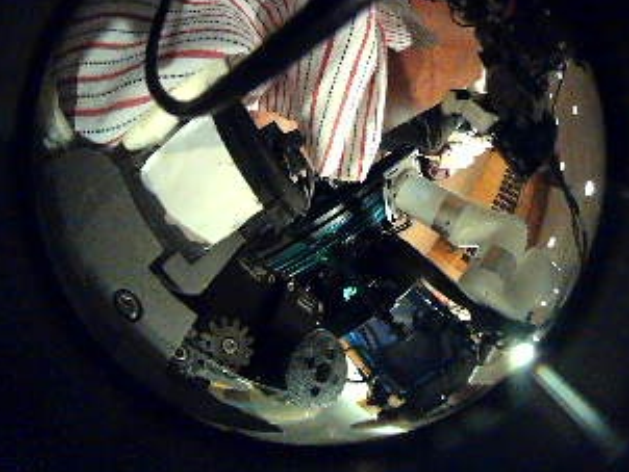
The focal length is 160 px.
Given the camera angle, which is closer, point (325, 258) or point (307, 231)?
point (307, 231)

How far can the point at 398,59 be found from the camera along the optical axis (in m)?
0.097

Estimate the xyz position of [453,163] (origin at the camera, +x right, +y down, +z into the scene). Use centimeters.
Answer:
(75.1, -29.6, 60.6)

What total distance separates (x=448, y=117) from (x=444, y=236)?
659mm

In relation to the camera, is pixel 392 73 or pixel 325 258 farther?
pixel 325 258

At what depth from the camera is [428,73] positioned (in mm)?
122

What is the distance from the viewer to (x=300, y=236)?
323mm

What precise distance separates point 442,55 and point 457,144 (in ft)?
2.161

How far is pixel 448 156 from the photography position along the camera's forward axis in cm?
57.7

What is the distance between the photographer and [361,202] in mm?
328

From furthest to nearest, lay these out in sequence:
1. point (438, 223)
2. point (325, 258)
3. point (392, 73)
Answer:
point (325, 258)
point (438, 223)
point (392, 73)

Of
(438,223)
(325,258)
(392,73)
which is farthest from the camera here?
(325,258)

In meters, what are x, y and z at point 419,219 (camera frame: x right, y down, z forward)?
(0.229, -0.017, 0.316)

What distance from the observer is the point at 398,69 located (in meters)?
0.109

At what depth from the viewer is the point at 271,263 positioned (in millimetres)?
342

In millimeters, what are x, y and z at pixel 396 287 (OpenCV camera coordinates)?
(180, 134, 355)

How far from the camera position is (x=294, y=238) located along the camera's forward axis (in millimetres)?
321

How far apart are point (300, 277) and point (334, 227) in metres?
0.165

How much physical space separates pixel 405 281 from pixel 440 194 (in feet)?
0.685

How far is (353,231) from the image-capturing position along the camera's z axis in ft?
1.256

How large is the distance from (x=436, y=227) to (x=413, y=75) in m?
0.288

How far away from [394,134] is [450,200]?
579 millimetres
